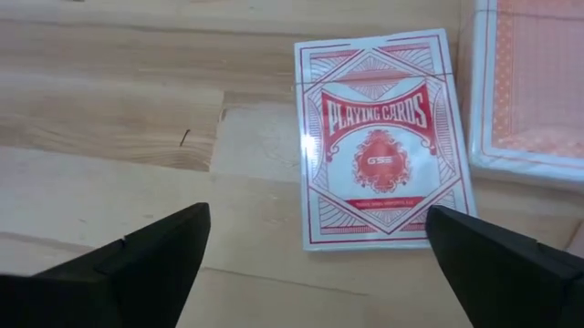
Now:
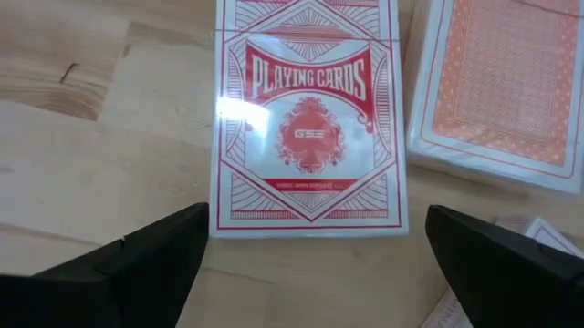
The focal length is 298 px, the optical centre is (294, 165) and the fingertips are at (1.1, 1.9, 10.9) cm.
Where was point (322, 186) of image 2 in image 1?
[395, 203]
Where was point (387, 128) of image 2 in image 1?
[449, 149]
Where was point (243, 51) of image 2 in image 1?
[319, 98]
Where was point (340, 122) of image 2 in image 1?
[406, 148]
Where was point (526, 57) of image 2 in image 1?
[579, 67]
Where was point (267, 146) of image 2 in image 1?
[345, 173]
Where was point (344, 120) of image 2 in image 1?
[409, 146]
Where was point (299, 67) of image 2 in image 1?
[366, 106]
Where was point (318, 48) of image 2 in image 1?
[380, 89]
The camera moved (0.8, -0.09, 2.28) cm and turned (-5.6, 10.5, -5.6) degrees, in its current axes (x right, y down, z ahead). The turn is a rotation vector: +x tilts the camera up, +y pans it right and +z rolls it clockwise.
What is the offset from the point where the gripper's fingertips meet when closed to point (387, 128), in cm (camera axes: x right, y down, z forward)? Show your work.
In image 1: (449, 149)
Lens distortion: small
Without the rotation = (449, 149) rotated by (5.6, -10.5, 5.6) degrees = (388, 133)
Shift in y = 133 − 128 = 5 px, too small to triangulate
Depth ≈ 10.3 cm
Right of the camera = (x − centre x) × depth ÷ focal length = (387 − 294) × 10.3 ÷ 298 = 3.2 cm
Down from the camera = (y − centre y) × depth ÷ focal length = (128 − 165) × 10.3 ÷ 298 = -1.3 cm
Offset = (right, down, depth) − fingertips = (3.2, -1.3, 10.3) − (1.1, 1.9, 10.9) = (2.1, -3.2, -0.6) cm
Between the fingers? no
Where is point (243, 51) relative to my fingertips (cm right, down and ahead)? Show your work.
In image 1: (319, 98)
Lens distortion: small
Without the rotation = (319, 98) rotated by (5.6, -10.5, 5.6) degrees = (272, 67)
Shift in x = 272 − 243 = 29 px
Pixels from centre = 272 − 294 = -22 px
Depth = (focal length × move right − pixels from centre × move ahead) ÷ shift = (298 × 0.8 − (-22) × 2.28) ÷ 29 = (238.4 − (-50.16)) ÷ 29 = 288.56 ÷ 29 = 10.0 cm
Right of the camera = (x − centre x) × depth ÷ focal length = (243 − 294) × 10.0 ÷ 298 = -1.7 cm
Down from the camera = (y − centre y) × depth ÷ focal length = (51 − 165) × 10.0 ÷ 298 = -3.8 cm
Offset = (right, down, depth) − fingertips = (-1.7, -3.8, 10.0) − (1.1, 1.9, 10.9) = (-2.8, -5.7, -0.9) cm
Between the fingers? no
